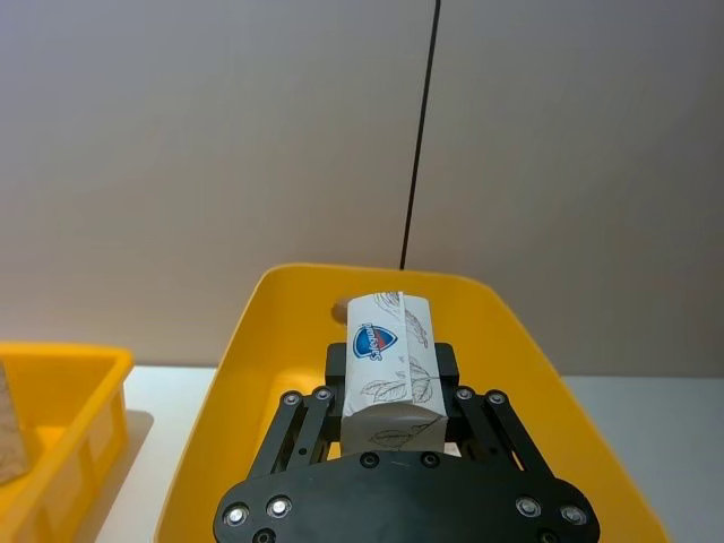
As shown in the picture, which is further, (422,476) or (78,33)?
(78,33)

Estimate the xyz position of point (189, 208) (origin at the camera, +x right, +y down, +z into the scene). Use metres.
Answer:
(-0.149, -0.054, 0.379)

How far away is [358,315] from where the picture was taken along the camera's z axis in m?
0.17

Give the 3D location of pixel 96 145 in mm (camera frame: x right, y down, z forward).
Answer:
(-213, -101, 351)

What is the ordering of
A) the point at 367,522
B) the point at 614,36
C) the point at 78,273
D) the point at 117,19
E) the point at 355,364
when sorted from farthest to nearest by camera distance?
the point at 78,273, the point at 614,36, the point at 117,19, the point at 355,364, the point at 367,522

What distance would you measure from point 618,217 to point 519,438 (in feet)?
1.18

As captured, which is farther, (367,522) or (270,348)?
(270,348)

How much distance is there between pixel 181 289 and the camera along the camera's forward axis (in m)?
0.41

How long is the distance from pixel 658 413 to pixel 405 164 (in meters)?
0.36

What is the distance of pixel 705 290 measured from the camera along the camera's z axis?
1.514 feet

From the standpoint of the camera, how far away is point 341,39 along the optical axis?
1.111 feet

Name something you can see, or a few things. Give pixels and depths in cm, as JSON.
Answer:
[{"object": "small carton", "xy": [389, 369], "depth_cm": 14.9}]

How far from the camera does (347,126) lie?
1.198 ft

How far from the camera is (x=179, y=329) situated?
42.5cm

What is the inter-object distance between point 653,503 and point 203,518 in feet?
1.12

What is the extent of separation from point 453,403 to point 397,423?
21 millimetres

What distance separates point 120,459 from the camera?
0.33 metres

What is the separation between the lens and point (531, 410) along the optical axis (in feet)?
0.98
